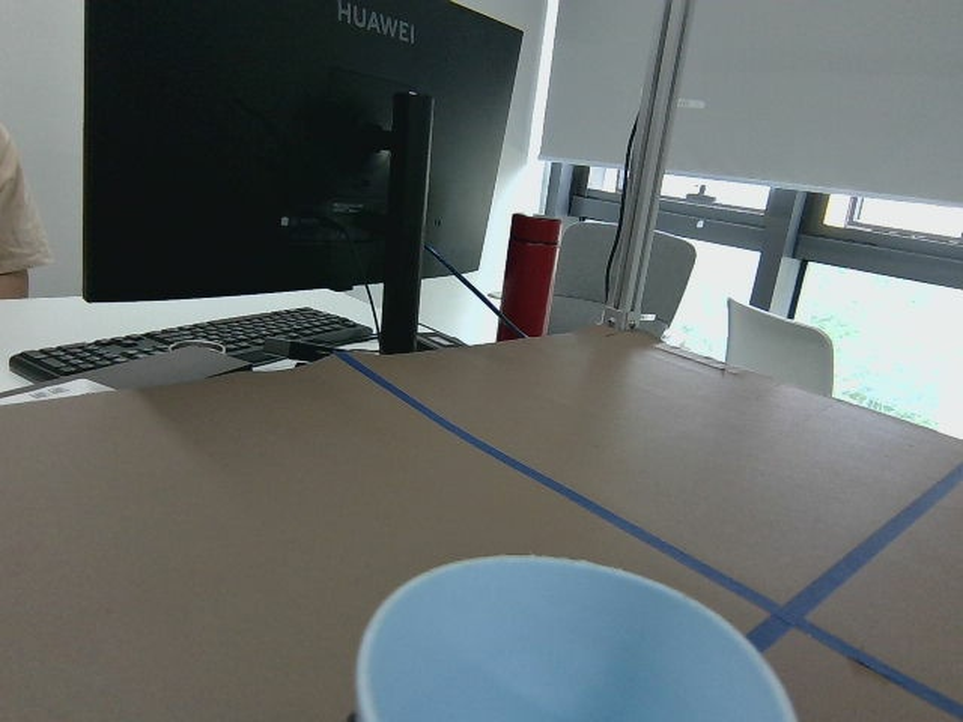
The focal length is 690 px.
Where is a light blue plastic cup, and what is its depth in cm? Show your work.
Location: (500, 638)
Edge pixels: (363, 639), (744, 639)
Span in pixels = 744 - 363 = 381 px
True span ≈ 9.2 cm
Depth = focal length · true span / span in pixels = 690 · 9.2 / 381 = 16.7 cm
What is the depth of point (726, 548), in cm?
37.8
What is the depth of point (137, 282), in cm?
58.2
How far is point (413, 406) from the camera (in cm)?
52.1
